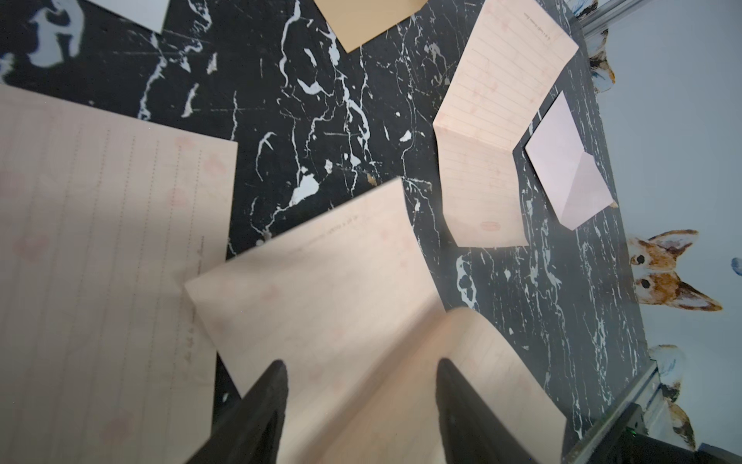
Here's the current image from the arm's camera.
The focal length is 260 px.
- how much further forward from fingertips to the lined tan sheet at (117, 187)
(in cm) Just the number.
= 3.7
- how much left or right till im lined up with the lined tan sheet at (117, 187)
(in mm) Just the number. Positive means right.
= -98
